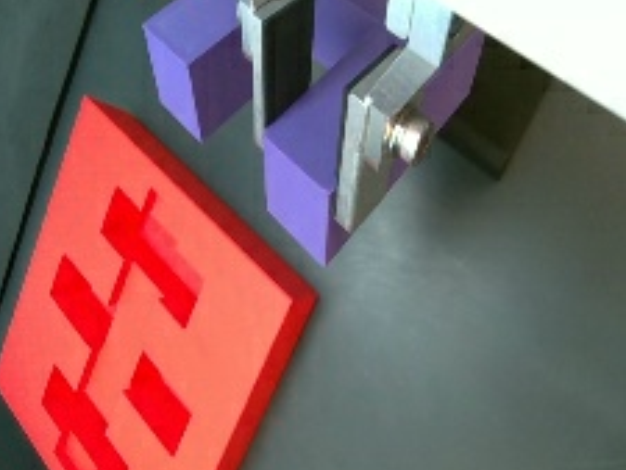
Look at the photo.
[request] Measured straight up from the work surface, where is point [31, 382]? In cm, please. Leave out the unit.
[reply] 5.4
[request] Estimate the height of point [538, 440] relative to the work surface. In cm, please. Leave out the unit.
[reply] 0.0
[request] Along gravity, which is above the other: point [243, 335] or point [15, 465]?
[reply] point [243, 335]
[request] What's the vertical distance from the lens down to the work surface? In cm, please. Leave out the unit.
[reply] 31.7
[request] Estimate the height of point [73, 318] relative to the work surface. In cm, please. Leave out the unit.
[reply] 4.7
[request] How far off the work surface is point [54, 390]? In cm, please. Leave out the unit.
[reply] 4.3
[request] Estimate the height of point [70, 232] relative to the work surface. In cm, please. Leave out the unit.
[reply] 5.4
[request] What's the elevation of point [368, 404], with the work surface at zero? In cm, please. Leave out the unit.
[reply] 0.0
